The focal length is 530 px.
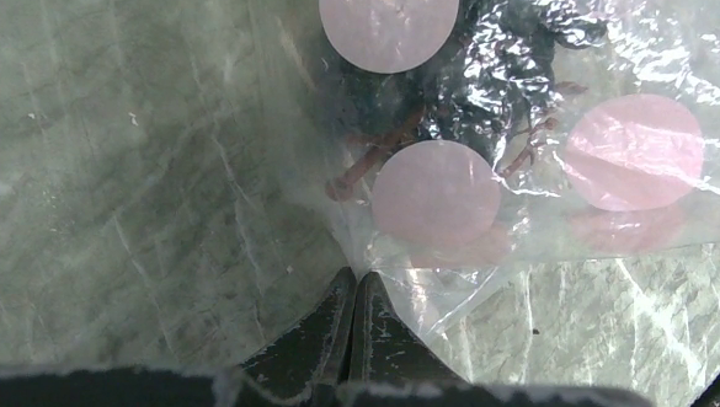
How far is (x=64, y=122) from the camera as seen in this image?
13.7 cm

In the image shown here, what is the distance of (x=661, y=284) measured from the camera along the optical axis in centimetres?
21.9

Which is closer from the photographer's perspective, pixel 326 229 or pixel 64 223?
pixel 64 223

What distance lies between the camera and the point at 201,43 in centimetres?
14.9

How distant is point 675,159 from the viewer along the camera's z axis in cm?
11.1

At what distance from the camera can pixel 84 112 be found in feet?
0.46

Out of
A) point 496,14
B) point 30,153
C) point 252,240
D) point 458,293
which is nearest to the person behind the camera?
point 496,14

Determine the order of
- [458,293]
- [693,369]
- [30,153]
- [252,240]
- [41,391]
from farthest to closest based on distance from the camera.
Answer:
[693,369] > [458,293] > [252,240] > [30,153] > [41,391]

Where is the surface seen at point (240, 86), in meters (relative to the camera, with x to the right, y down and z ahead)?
(-0.034, -0.033, 0.153)

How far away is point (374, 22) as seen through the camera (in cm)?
9.9

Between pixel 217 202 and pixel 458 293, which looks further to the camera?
pixel 458 293

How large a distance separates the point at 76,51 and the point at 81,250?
0.166ft

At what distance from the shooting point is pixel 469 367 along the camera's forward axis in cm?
18.2

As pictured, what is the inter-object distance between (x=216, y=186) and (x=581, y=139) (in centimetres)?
9.6

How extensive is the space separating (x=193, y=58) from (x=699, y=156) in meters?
0.13

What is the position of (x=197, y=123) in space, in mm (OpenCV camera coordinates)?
(-45, -22, 149)

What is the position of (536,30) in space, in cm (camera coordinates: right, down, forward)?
(3.4, -3.4, 10.3)

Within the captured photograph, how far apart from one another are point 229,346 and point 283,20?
95mm

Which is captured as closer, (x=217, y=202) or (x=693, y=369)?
(x=217, y=202)

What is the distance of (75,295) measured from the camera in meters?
0.14

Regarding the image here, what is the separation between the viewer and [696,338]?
227mm

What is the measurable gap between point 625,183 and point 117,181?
0.12 meters
